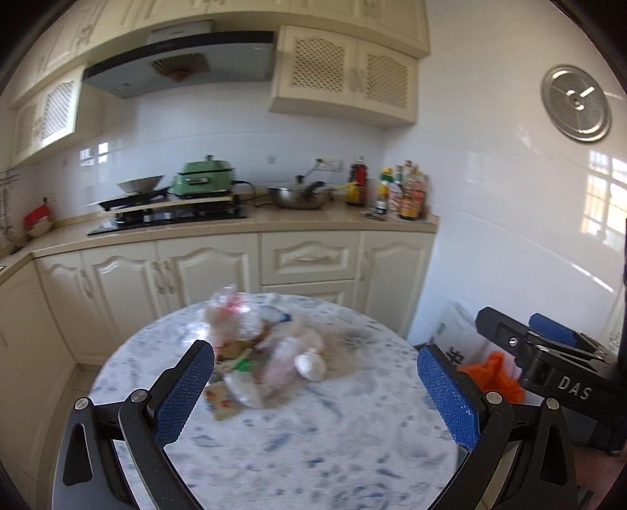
[request] What's the crumpled white tissue's width, in millimetres?
[reply] 42
[request] If I'm looking through this camera, how far away is the crumpled white tissue, in millimetres?
[reply] 334
[request] Estimate the distance that separates the round table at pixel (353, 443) and the crumpled white tissue at pixel (312, 363). Report lengths in millimetres.
[reply] 131
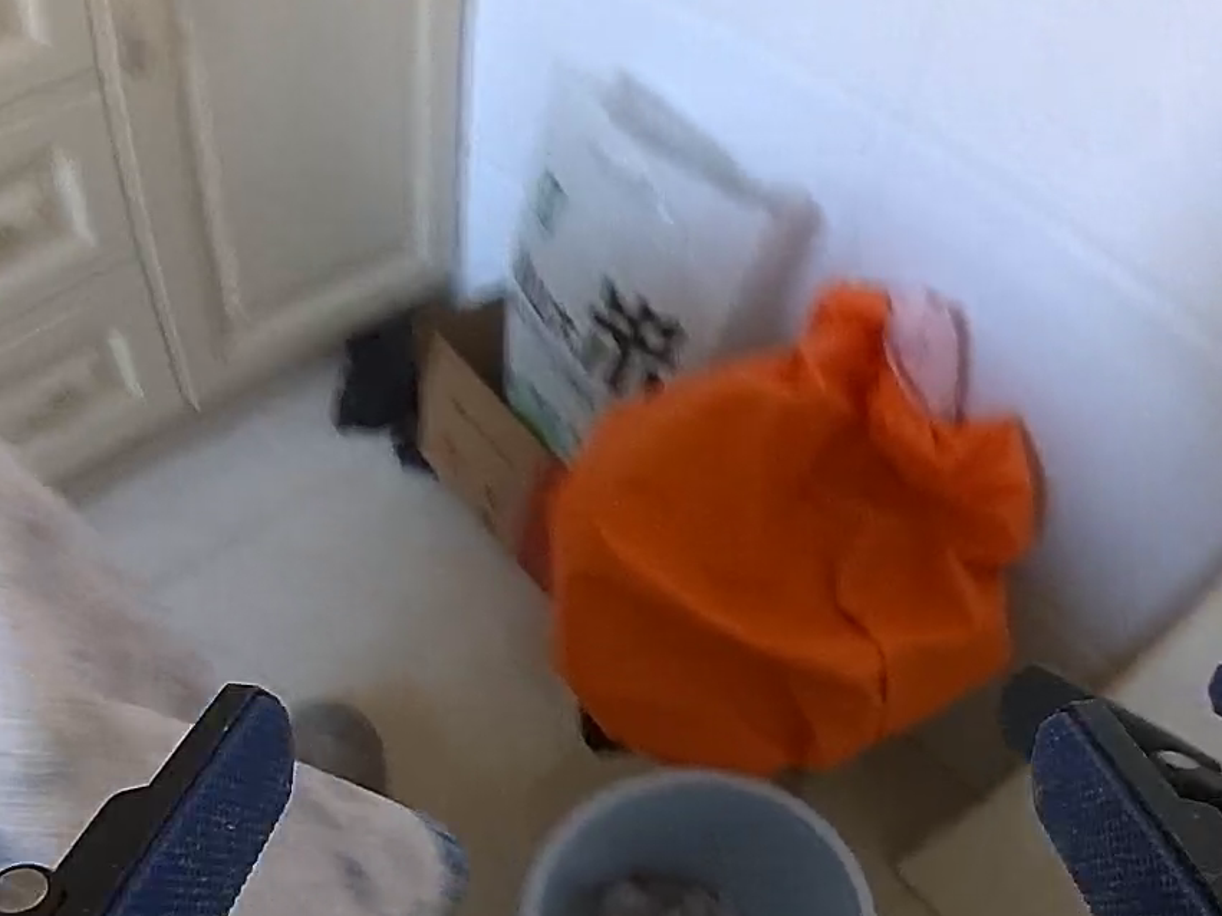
[request] What's the bulging orange fabric bag's width, in millimetres?
[reply] 380
[request] If I'm looking through this camera, how far away is the white printed sack, in millimetres?
[reply] 721
[request] Estimate the distance that separates the brown cardboard box at pixel (468, 422) and the white printed sack at pixel (626, 264). Report lengths in millimetres.
[reply] 302
